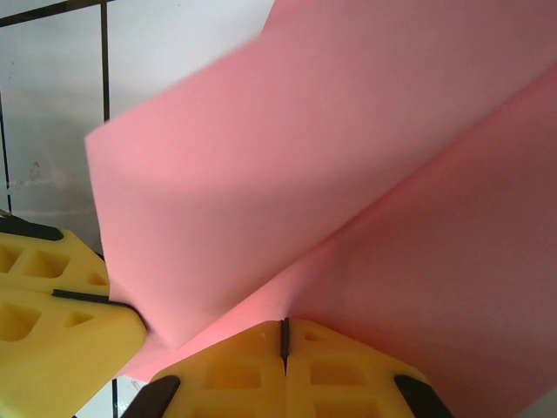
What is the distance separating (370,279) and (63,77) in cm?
14.7

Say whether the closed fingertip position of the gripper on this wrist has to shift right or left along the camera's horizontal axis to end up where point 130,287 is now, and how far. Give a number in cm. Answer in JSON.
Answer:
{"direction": "left", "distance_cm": 4.5}

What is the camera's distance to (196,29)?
9.9 cm

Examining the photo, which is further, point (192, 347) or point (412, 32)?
point (192, 347)

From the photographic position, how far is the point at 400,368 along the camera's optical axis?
65 millimetres

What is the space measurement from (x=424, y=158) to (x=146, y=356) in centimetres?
10.8

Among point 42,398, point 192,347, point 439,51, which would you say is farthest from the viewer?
point 192,347

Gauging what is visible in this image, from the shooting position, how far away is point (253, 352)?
0.237ft

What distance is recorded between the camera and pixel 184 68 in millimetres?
104

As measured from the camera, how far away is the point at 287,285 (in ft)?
0.305

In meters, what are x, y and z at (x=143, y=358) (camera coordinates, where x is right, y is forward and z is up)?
(-0.047, 0.118, -0.050)

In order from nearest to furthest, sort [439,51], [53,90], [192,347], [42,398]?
[439,51], [42,398], [192,347], [53,90]

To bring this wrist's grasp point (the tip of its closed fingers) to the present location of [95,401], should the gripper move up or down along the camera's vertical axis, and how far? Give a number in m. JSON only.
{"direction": "down", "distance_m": 0.058}

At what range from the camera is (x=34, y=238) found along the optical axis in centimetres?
10.8

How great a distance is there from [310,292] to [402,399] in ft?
0.122

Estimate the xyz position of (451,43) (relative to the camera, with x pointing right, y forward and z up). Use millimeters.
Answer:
(31, 62, 31)

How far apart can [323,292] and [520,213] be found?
0.046 meters

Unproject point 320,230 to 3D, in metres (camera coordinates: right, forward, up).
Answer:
(0.010, 0.084, -0.004)

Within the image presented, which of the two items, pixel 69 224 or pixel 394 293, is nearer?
pixel 394 293

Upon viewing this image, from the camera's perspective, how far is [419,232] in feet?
0.238

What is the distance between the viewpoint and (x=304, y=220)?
82 mm

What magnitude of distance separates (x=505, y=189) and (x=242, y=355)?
0.061 m

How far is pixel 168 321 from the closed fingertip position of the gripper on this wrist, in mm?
37

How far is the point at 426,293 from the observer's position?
0.074 meters

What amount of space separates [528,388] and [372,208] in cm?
4.5

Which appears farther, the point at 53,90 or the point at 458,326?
the point at 53,90

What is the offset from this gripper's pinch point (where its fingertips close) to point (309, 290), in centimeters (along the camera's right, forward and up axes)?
(0.6, -0.4, 1.4)
